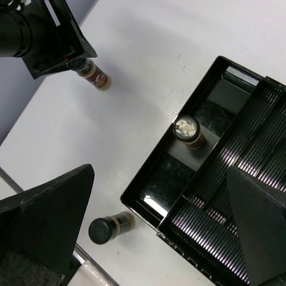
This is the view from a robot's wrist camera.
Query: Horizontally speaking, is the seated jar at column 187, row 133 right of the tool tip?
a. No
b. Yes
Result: b
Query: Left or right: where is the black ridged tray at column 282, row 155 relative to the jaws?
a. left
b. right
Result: b
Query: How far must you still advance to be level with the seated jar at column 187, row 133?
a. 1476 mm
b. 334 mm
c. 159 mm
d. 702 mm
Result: c
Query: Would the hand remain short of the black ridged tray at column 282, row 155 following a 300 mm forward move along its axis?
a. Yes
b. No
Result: b
